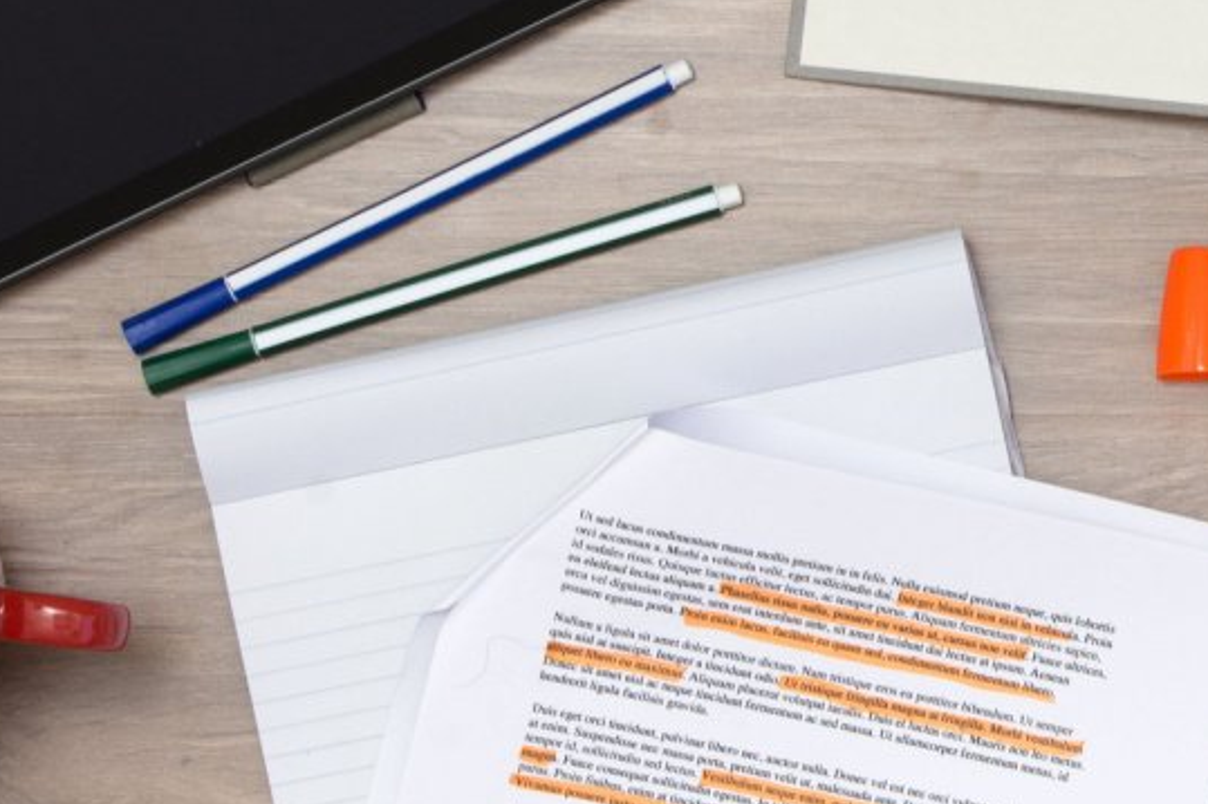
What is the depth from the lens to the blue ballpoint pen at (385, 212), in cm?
81.7
